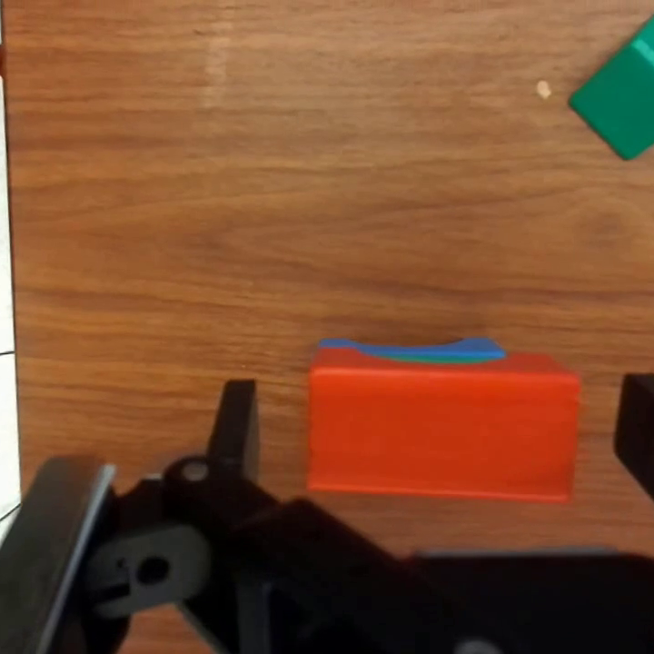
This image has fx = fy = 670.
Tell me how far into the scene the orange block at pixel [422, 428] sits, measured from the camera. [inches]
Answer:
About 6.7 inches.
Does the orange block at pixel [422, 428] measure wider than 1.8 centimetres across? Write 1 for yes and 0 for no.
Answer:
1
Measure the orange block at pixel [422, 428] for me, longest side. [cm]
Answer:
About 6.7 centimetres.
